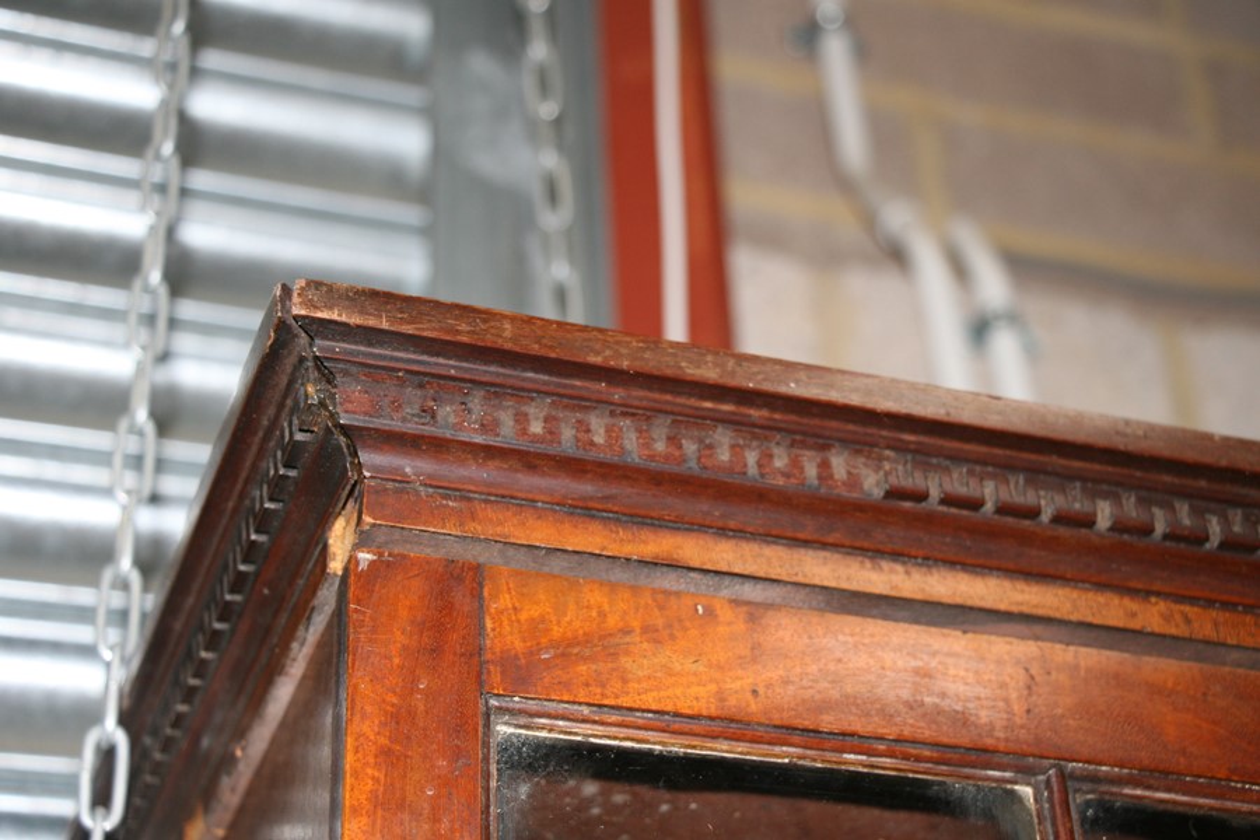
- How broad is the chipped wood corner?
- Around 0.01 meters.
- Report the depth value at the chipped wood corner.
- Around 1.05 meters.
- The white electrical conduit at (930,291) width?
- Around 0.03 meters.
- what length is the chipped wood corner
- Around 0.03 meters.
- I'd like to know the distance between the white electrical conduit at (930,291) and the chipped wood corner at (343,535).
- Around 0.76 meters.
